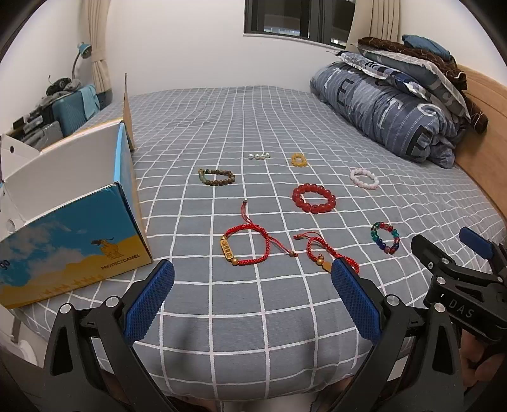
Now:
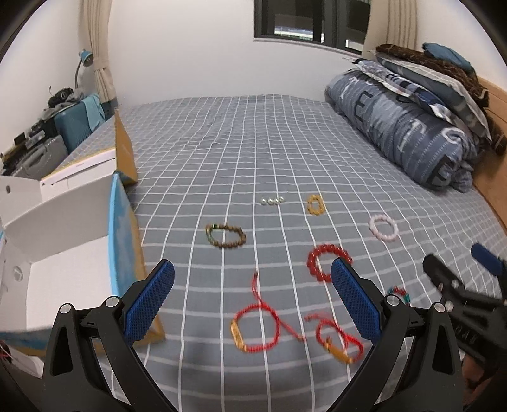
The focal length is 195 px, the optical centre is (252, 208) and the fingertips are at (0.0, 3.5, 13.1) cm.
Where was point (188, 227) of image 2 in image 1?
[182, 173]
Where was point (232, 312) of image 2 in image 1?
[222, 232]
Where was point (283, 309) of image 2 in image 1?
[271, 231]
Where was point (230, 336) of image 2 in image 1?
[220, 251]
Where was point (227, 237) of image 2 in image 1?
[218, 178]
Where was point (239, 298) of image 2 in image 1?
[228, 220]
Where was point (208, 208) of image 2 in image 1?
[200, 162]
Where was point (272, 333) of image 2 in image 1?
[262, 249]
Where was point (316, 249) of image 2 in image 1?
[300, 186]
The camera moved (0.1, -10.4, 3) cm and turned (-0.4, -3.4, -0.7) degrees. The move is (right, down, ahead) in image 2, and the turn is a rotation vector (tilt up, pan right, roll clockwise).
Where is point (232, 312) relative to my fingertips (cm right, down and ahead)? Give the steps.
Same point in image 1: (222, 232)
Lens distortion: too large to triangulate
Estimated depth ~ 22.3 cm
Right of the camera ~ -2.5 cm
Down from the camera ~ 13.3 cm
Offset = (right, down, depth) - fingertips = (-2.5, 13.3, 22.3) - (0.0, 3.5, 13.1) = (-2.5, 9.8, 9.2) cm
Would the fingertips close on that exact spot? no
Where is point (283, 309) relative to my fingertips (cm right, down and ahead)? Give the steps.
Same point in image 1: (271, 231)
Lens distortion: too large to triangulate
Estimated depth ~ 22.7 cm
Right of the camera ~ 4.0 cm
Down from the camera ~ 13.2 cm
Offset = (right, down, depth) - fingertips = (4.0, 13.2, 22.7) - (0.0, 3.5, 13.1) = (4.0, 9.7, 9.6) cm
Would the fingertips close on that exact spot? no
